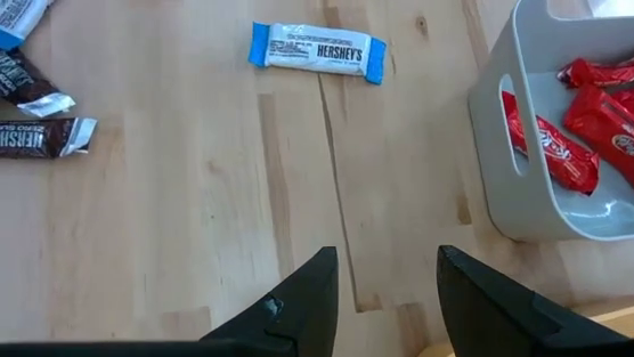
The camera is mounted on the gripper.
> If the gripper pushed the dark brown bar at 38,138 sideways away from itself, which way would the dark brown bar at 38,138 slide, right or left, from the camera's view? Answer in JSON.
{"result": "left"}
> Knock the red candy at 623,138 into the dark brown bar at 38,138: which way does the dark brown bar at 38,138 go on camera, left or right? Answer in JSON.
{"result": "left"}
